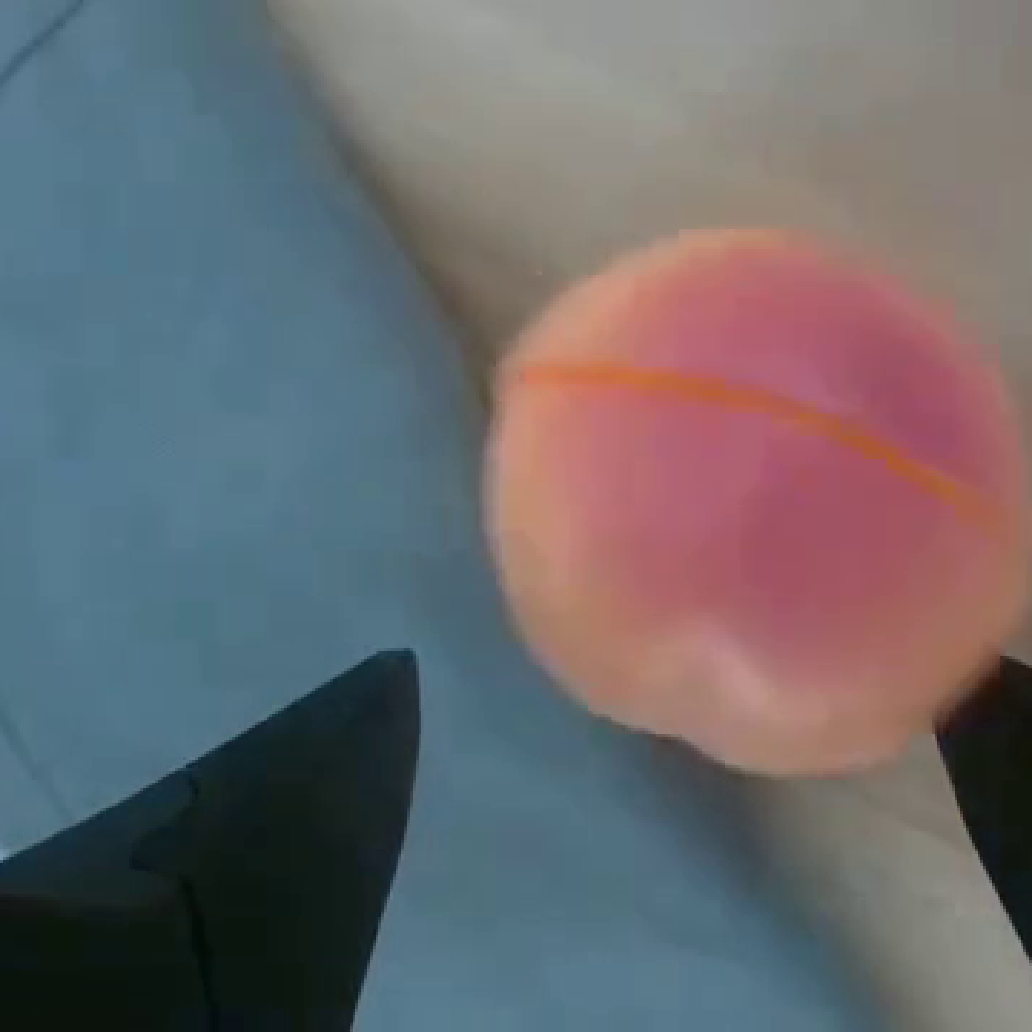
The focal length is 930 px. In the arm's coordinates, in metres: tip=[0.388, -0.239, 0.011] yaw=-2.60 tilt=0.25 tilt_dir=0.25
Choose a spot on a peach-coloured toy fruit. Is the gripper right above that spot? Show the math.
Peach-coloured toy fruit: pixel (763, 505)
Where the gripper would land: (680, 677)
Offset right in the image ≈ 0.010 m
Offset up in the image ≈ 0.027 m
Image right, in the arm's axes = (cos(yaw), sin(yaw)) = (cos(-2.60), sin(-2.60)) = (-0.857, -0.516)
Image up, in the arm's axes = (-sin(yaw), cos(yaw)) = (0.516, -0.857)
Move = offset right × image right + offset up × image up = 0.010 × (-0.857, -0.516) + 0.027 × (0.516, -0.857) = (0.005, -0.028) m
Goal = tip + move = (0.388, -0.239) + (0.005, -0.028) = (0.393, -0.267) m
Length of the move = √(0.005² + (-0.028)²) = 0.028 m
Lined up (within 0.02 m)? 0.028 ≥ 0.02, so no
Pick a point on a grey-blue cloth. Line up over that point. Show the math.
Grey-blue cloth: pixel (75, 414)
Where the gripper would land: (680, 677)
Offset right in the image ≈ -0.079 m
Offset up in the image ≈ 0.028 m
Image right, in the arm's axes = (cos(yaw), sin(yaw)) = (cos(-2.60), sin(-2.60)) = (-0.857, -0.516)
Image up, in the arm's axes = (-sin(yaw), cos(yaw)) = (0.516, -0.857)
Move = offset right × image right + offset up × image up = -0.079 × (-0.857, -0.516) + 0.028 × (0.516, -0.857) = (0.082, 0.017) m
Goal = tip + move = (0.388, -0.239) + (0.082, 0.017) = (0.470, -0.222) m
Length of the move = √(0.082² + 0.017²) = 0.084 m
Lined up before moving (within 0.02 m)? 0.084 ≥ 0.02, so no
